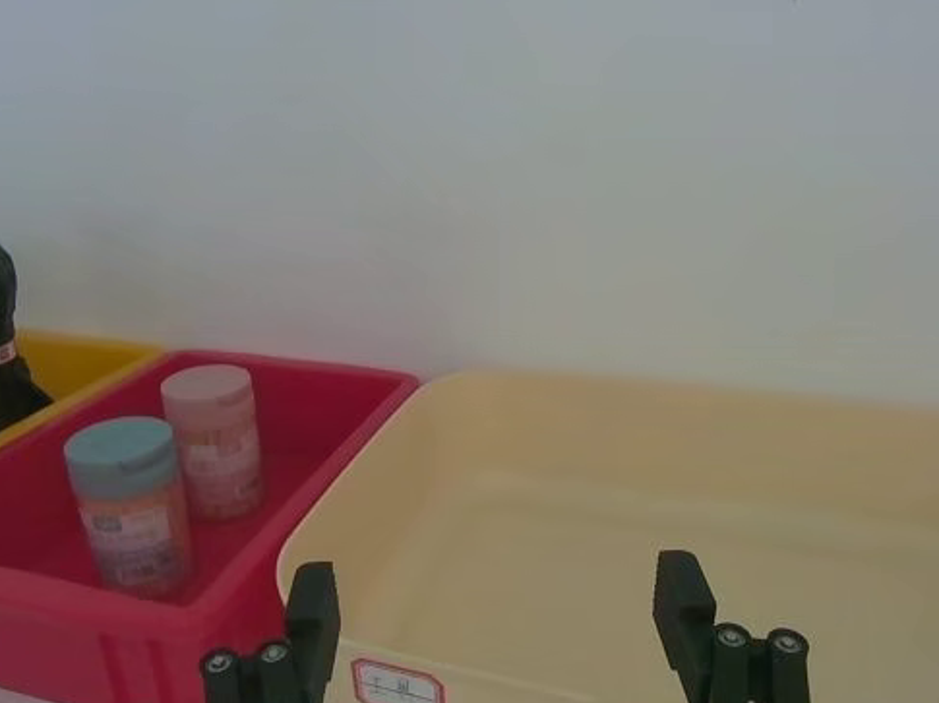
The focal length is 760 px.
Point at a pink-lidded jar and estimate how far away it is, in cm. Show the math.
Position in the image: (206, 399)
Edge pixels: (203, 367), (228, 518)
Size in the image = sqrt((228 - 203)^2 + (518 - 367)^2) = 153 px
Actual size: about 8.9 cm
Depth = focal length * actual size / size in the image = 760 * 8.9 / 153 = 44.2 cm
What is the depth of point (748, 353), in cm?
41.1
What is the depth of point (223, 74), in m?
0.439
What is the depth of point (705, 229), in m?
0.390
